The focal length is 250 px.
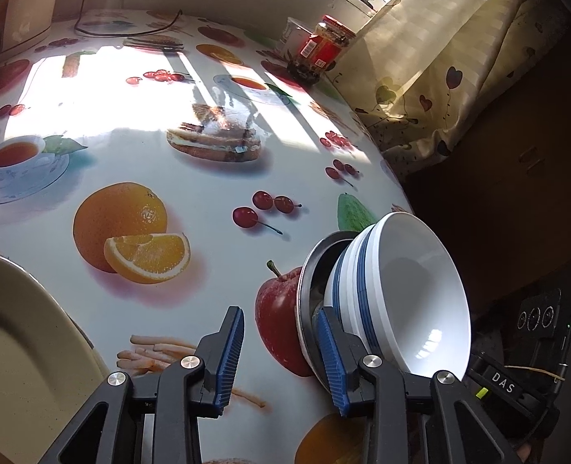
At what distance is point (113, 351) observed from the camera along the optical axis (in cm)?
10.0

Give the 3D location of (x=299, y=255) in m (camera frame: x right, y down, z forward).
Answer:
(0.012, 0.019, 0.201)

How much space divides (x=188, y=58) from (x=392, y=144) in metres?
0.54

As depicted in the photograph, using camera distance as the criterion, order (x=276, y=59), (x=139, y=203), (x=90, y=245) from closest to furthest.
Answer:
(x=90, y=245), (x=139, y=203), (x=276, y=59)

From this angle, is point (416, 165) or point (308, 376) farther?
point (416, 165)

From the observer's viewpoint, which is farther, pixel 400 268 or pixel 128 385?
pixel 400 268

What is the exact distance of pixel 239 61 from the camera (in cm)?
32.6

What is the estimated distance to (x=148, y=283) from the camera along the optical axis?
129mm

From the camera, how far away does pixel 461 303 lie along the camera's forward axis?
154 millimetres

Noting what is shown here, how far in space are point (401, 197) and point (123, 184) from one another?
14.58 inches

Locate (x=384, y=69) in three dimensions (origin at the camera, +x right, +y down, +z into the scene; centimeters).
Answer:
(23.8, -39.4, 47.5)

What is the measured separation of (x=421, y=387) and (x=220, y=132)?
240 mm

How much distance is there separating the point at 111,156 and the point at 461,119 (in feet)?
2.21

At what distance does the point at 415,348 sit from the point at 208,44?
0.47 meters

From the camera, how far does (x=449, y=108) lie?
0.50m

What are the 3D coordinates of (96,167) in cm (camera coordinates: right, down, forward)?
(-13.4, -5.0, 13.8)

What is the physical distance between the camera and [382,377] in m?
0.07

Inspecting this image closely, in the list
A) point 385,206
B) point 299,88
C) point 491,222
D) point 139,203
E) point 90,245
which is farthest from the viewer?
point 491,222

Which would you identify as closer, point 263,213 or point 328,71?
point 263,213

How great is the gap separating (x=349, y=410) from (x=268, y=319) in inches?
4.10

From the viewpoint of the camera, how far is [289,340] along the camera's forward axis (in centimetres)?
16.0

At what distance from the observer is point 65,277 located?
0.10 m

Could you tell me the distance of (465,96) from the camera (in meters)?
0.42
